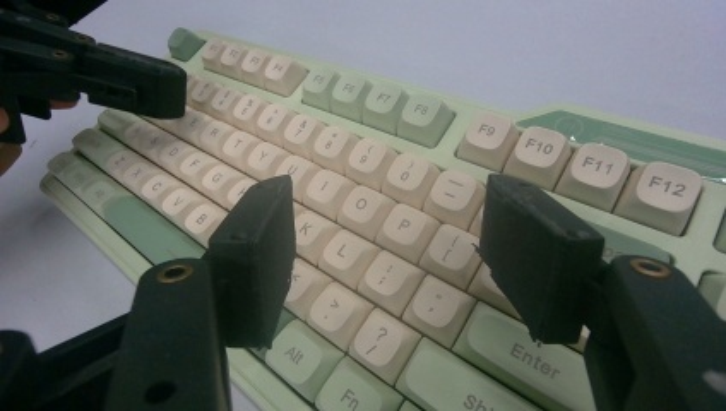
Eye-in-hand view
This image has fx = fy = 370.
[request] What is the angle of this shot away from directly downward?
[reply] 35 deg
